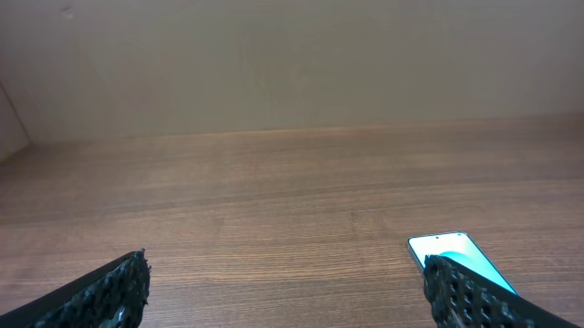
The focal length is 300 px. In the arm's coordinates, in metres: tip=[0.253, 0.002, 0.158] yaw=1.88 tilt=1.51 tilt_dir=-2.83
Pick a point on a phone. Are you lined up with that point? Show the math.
Phone: at (451, 245)
Going straight down, the gripper lands: below the picture
Error right in the picture: about 0.162 m
Error up in the picture: about 0.166 m
Picture right, in the arm's axes = (cos(yaw), sin(yaw)) = (cos(1.88), sin(1.88)) = (-0.304, 0.953)
Picture up, in the arm's axes = (-sin(yaw), cos(yaw)) = (-0.953, -0.304)
Move = error right * picture right + error up * picture up = 0.162 * (-0.304, 0.953) + 0.166 * (-0.953, -0.304) = (-0.207, 0.104) m
Goal = tip + move = (0.253, 0.002) + (-0.207, 0.104) = (0.046, 0.106) m
Distance to move = sqrt((-0.207)^2 + 0.104^2) = 0.232 m
Lined up (within 0.02 m)? 0.232 >= 0.02, so no
